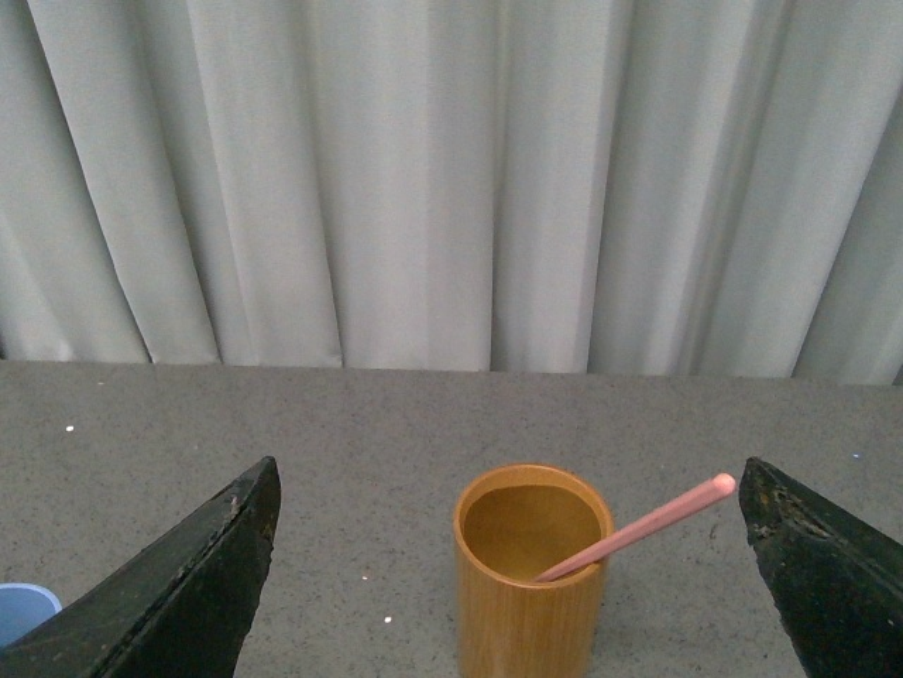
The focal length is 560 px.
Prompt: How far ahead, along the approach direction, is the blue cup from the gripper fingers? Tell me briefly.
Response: 9.8 centimeters ahead.

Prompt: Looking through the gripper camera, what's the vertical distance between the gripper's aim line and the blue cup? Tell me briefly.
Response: Shift 17.9 centimeters down to line up.

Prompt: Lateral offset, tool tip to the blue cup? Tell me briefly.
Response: Just about 21.9 centimeters left.

